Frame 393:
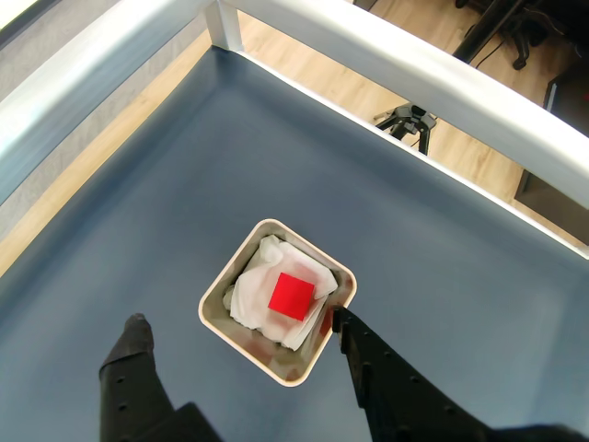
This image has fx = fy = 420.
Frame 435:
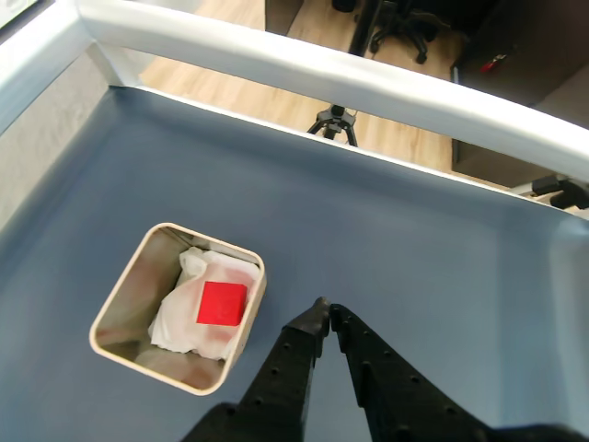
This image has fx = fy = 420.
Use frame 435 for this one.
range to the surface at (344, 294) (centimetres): 29.3
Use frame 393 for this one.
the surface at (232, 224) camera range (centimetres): 30.7
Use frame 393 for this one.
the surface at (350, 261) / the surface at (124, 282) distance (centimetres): 16.7
